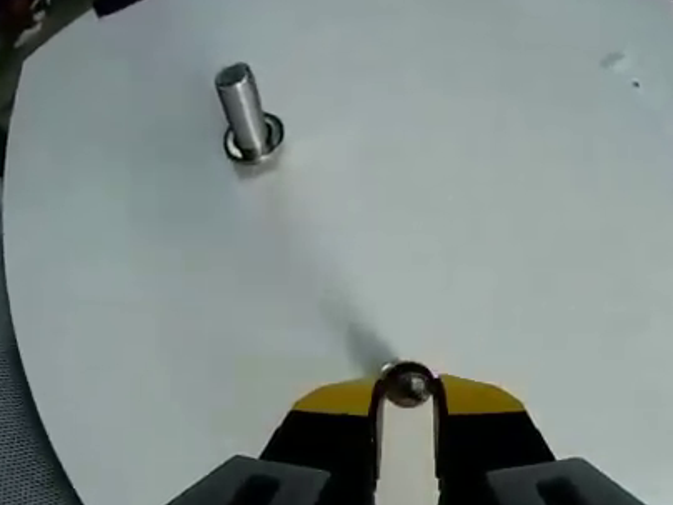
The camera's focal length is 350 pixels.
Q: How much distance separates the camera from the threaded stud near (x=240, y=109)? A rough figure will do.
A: About 150 millimetres
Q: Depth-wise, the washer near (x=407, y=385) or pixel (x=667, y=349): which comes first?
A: The washer near (x=407, y=385)
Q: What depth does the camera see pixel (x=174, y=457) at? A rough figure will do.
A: About 145 millimetres
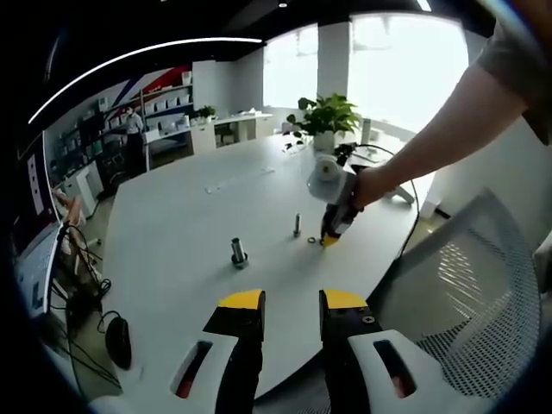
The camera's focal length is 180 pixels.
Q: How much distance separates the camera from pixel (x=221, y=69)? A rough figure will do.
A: About 3998 millimetres
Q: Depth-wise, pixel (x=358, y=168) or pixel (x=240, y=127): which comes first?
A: Pixel (x=358, y=168)
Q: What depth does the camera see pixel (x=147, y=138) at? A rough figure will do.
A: About 1849 millimetres
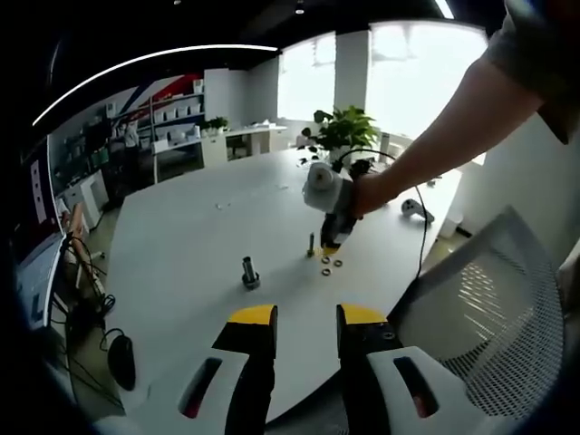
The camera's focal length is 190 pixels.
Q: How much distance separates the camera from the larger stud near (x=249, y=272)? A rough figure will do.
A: About 324 millimetres
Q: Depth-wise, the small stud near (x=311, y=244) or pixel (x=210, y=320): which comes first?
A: Pixel (x=210, y=320)
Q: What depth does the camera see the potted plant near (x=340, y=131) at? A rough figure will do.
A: About 891 millimetres
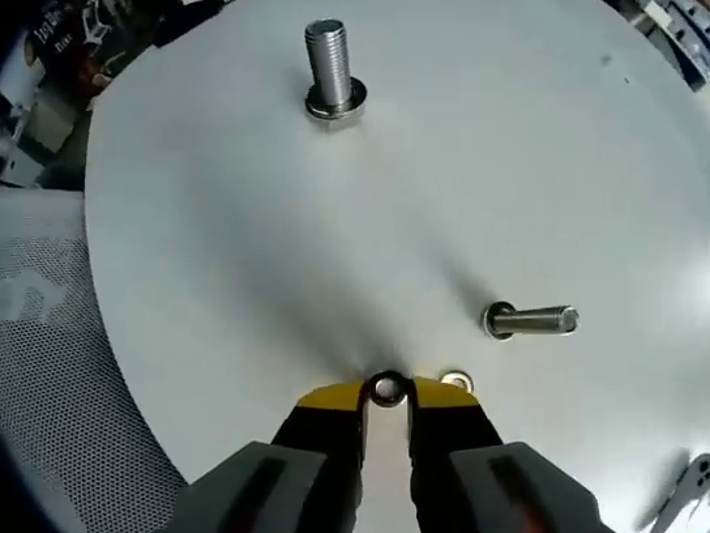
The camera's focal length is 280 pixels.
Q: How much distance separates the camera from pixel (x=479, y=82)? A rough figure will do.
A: About 149 millimetres
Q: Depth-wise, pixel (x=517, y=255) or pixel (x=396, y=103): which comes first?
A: Pixel (x=517, y=255)
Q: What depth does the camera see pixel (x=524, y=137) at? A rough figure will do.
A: About 138 millimetres
